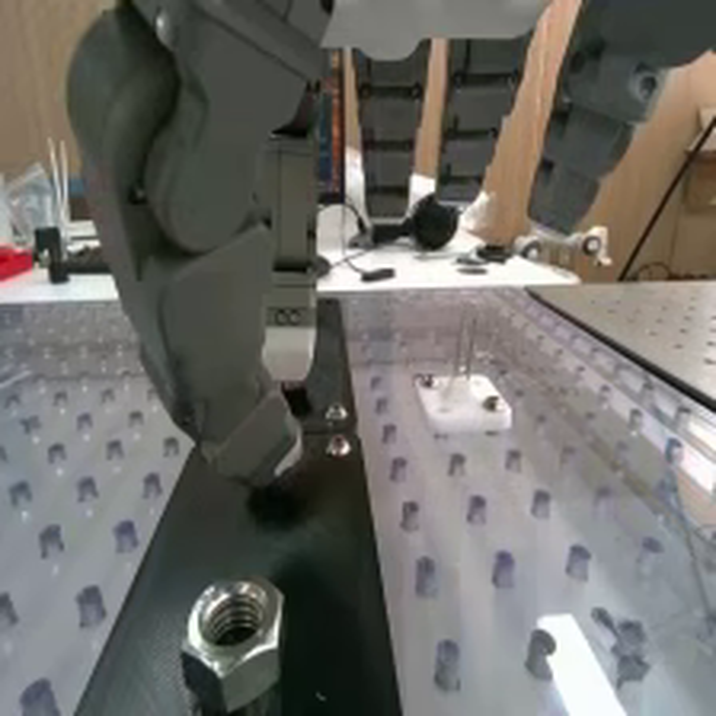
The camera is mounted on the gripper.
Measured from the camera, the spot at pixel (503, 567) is 13 centimetres away.
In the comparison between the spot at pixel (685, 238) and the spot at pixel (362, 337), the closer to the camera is the spot at pixel (362, 337).
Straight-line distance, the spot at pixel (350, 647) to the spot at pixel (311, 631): 1 centimetre.
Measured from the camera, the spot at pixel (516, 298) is 39 centimetres away.
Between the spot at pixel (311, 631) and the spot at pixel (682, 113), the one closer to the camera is the spot at pixel (311, 631).
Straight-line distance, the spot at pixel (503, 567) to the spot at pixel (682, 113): 334 centimetres.
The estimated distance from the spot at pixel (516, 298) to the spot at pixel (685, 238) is 313 centimetres.
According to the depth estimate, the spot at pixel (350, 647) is 10 centimetres from the camera.
